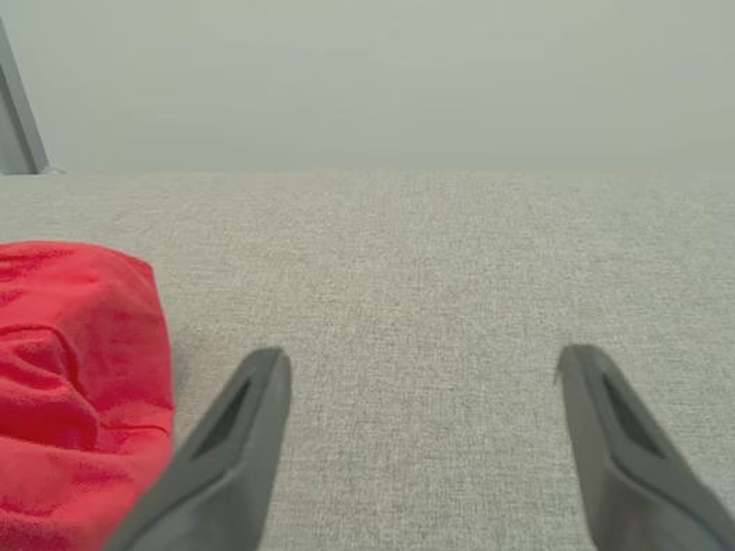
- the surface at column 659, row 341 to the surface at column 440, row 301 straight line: 9 cm
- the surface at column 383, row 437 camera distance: 23 cm
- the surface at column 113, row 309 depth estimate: 21 cm
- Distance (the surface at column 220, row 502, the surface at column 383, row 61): 66 cm
